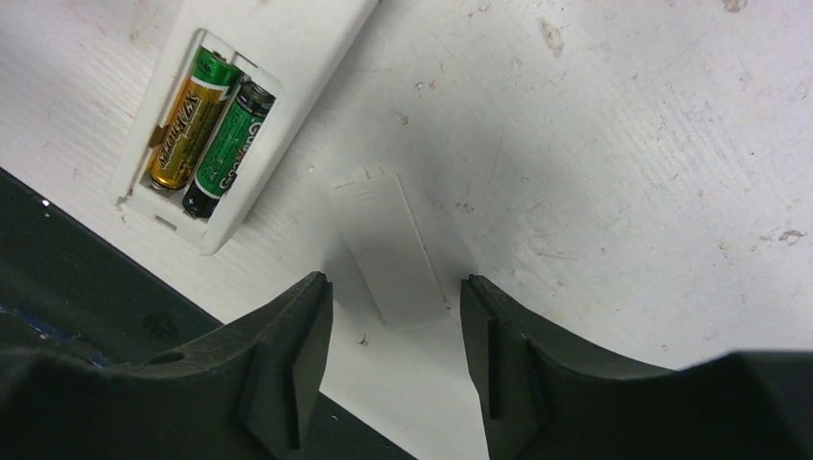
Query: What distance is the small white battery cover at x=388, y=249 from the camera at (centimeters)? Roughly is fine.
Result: About 15 cm.
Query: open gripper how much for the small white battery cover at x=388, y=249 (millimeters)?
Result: About 25 mm.
